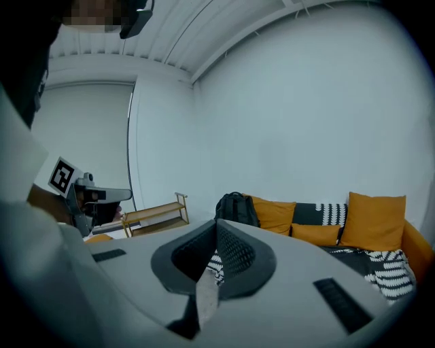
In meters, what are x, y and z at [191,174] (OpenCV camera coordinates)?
(-0.386, 0.042, 1.459)

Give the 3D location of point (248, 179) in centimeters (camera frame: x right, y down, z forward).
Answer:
(32.9, 9.0, 108.6)

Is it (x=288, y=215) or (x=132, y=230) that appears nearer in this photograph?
(x=288, y=215)

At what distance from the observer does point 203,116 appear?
149.6 cm

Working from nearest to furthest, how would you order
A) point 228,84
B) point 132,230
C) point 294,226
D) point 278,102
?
point 294,226, point 278,102, point 132,230, point 228,84

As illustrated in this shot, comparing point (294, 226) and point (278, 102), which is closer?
point (294, 226)

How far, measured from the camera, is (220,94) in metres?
1.234

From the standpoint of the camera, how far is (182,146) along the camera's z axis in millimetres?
1390

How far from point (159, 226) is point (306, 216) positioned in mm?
1509

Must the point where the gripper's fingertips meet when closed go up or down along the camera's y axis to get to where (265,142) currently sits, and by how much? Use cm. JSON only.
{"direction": "up", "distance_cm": 33.4}

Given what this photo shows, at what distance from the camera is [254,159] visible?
102.5cm

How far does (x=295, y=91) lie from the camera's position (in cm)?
63.0

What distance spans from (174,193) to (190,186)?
24.5cm

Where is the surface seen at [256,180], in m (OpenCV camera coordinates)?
(0.393, 0.093, 1.028)

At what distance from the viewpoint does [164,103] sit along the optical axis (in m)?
1.218

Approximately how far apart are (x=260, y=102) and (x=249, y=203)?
992 mm

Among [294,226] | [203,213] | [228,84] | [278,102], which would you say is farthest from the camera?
[203,213]

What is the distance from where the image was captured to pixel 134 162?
0.970 metres

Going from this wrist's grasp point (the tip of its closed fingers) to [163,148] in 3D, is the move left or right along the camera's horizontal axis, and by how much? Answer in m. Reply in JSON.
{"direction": "left", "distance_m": 0.704}

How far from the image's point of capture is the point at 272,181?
911 mm

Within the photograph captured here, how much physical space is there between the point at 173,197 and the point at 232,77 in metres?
1.784

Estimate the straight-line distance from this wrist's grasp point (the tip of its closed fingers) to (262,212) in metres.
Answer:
0.812

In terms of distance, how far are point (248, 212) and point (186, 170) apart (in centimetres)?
99.9

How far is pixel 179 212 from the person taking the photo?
1306mm

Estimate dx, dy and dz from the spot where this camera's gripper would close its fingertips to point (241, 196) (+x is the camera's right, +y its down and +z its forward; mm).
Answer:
(198, 159, 753)

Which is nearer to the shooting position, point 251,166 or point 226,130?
point 251,166

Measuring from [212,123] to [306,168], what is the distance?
1.235 m
